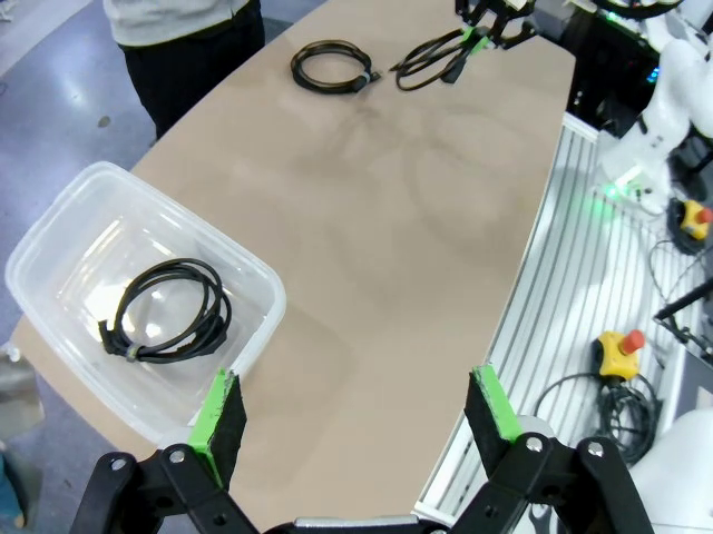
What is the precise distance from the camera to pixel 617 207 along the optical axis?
32.34 inches

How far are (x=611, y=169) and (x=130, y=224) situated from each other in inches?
39.82

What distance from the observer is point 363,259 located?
1.769 feet

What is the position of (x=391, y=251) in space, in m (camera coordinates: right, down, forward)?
(0.051, -0.032, 0.547)

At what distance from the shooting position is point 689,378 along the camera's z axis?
58.9cm

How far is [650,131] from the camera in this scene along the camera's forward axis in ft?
2.24

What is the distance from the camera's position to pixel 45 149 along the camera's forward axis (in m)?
1.64

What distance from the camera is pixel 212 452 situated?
0.327 ft

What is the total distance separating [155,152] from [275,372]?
408mm

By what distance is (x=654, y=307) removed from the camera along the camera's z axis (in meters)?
0.72

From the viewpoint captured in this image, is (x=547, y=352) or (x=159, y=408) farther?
(x=547, y=352)

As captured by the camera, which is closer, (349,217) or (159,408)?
(159,408)

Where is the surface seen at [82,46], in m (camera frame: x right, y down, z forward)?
(-1.851, -1.567, 1.981)

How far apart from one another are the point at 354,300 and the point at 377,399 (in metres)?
0.13

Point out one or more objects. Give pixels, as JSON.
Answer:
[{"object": "round cable coil", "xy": [331, 66]}, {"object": "looser cable", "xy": [429, 61]}]

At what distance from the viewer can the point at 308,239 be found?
1.782 ft

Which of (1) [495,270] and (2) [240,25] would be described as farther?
(2) [240,25]

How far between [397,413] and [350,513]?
13.3 cm
